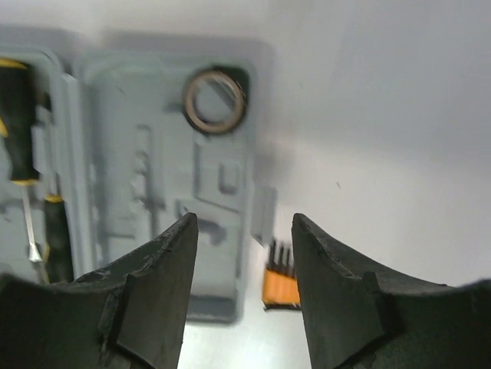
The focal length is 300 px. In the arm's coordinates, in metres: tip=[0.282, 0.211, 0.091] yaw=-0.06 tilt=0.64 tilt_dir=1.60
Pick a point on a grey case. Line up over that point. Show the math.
Grey case: pixel (135, 168)
Spot straight below the gripper: (250, 183)
Offset right in the picture ~ -0.088 m
Offset up in the picture ~ 0.009 m
Picture right, in the arm's axes = (cos(yaw), sin(yaw)) = (cos(-0.06), sin(-0.06)) = (0.998, -0.060)
Picture up, in the arm's axes = (-sin(yaw), cos(yaw)) = (0.060, 0.998)
Move = offset right * picture right + offset up * picture up = -0.088 * (0.998, -0.060) + 0.009 * (0.060, 0.998) = (-0.087, 0.014) m
Target = tip + move = (0.282, 0.211) + (-0.087, 0.014) = (0.195, 0.225) m
Distance to move = sqrt((-0.087)**2 + 0.014**2) = 0.088 m
Lined up before the move (within 0.02 m)? 0.088 >= 0.02, so no
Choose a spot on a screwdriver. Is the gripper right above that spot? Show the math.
Screwdriver: pixel (18, 95)
Spot straight below the gripper: (250, 183)
Offset right in the picture ~ -0.157 m
Offset up in the picture ~ 0.062 m
Picture right, in the arm's axes = (cos(yaw), sin(yaw)) = (cos(-0.06), sin(-0.06)) = (0.998, -0.060)
Picture up, in the arm's axes = (-sin(yaw), cos(yaw)) = (0.060, 0.998)
Move = offset right * picture right + offset up * picture up = -0.157 * (0.998, -0.060) + 0.062 * (0.060, 0.998) = (-0.153, 0.071) m
Target = tip + move = (0.282, 0.211) + (-0.153, 0.071) = (0.129, 0.282) m
Distance to move = sqrt((-0.153)**2 + 0.071**2) = 0.169 m
Lined up (within 0.02 m)? 0.169 >= 0.02, so no
